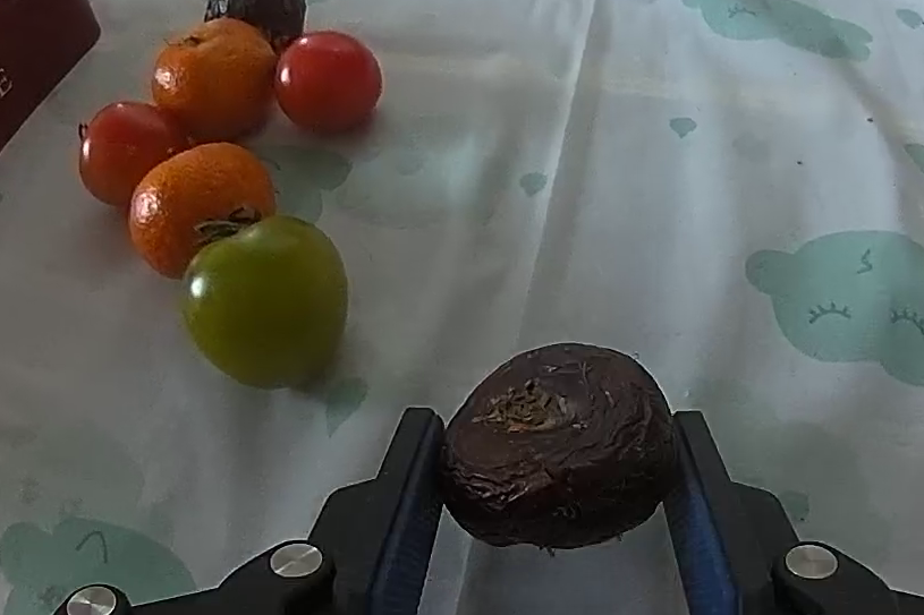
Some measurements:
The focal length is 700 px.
[request] To push the green tomato at (265, 290) toward the dark wrinkled fruit at (561, 443), which side of the green tomato at (265, 290) does my hand go on, left or right, from the camera's view?
[reply] Left.
[request] If the photo were cut along a vertical line running between the dark wrinkled fruit at (561, 443) and the green tomato at (265, 290), which piece would hold the dark wrinkled fruit at (561, 443), the left or right one?
[reply] Right.
